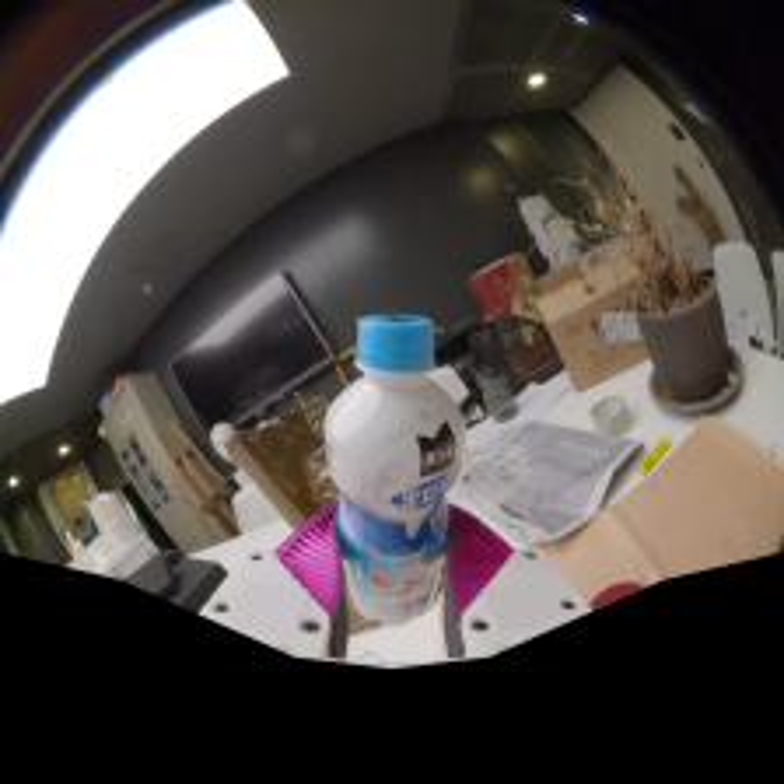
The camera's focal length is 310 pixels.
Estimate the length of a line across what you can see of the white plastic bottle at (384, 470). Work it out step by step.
True span ≈ 4.3 cm
Edge pixels: (330, 470), (460, 470)
Span in the image = 460 − 330 = 130 px
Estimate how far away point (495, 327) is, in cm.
205.0
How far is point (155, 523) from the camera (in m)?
3.002
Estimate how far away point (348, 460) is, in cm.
9.3
